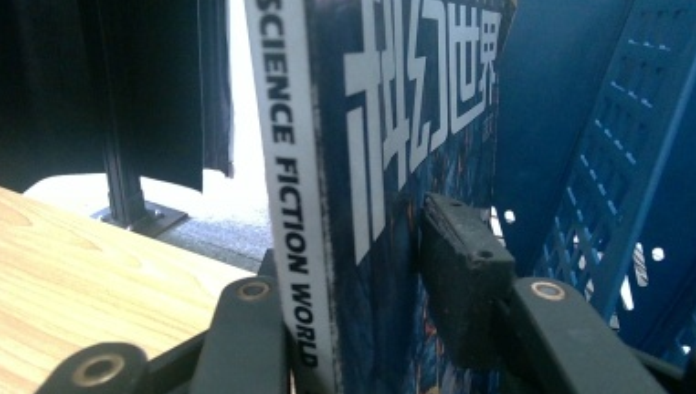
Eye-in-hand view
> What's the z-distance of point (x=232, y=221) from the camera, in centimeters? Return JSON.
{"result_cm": 157.8}
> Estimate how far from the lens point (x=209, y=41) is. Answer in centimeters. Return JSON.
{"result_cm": 158.2}
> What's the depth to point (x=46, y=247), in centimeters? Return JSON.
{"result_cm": 37.5}
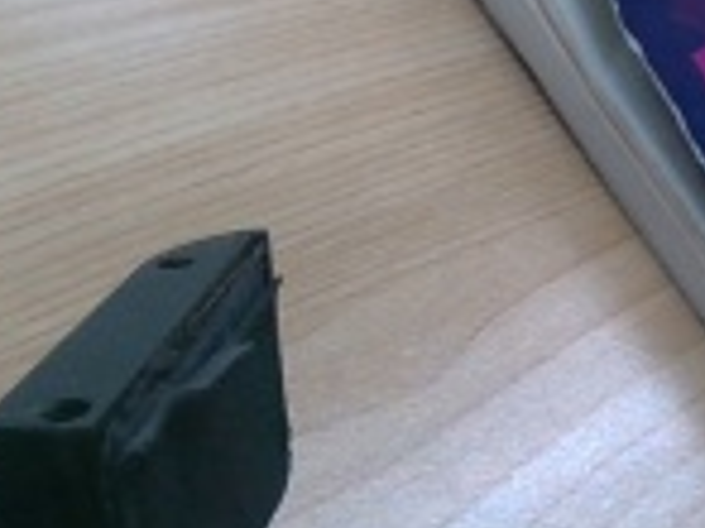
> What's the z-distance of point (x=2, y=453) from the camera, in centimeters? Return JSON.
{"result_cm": 7.5}
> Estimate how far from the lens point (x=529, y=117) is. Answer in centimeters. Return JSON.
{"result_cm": 19.1}
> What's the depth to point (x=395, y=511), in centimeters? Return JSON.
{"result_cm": 14.5}
